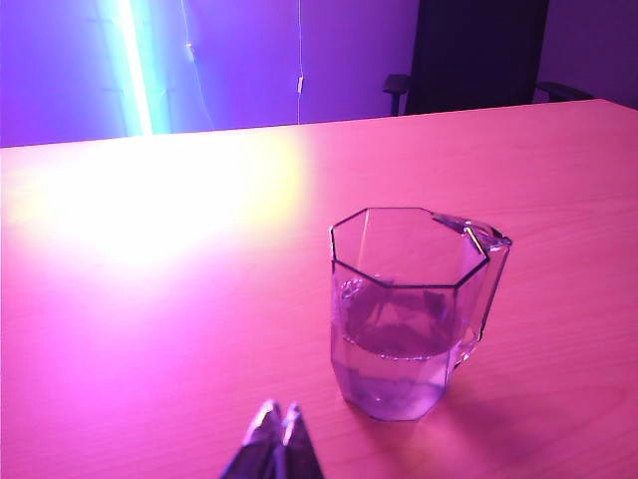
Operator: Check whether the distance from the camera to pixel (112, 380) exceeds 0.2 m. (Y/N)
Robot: Y.
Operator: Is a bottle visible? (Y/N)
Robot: N.
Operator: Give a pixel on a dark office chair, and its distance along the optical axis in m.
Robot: (478, 50), 1.655 m
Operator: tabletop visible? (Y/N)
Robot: Y.
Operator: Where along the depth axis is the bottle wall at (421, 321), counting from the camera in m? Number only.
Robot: Bottle wall not visible.
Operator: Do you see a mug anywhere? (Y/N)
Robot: Y.
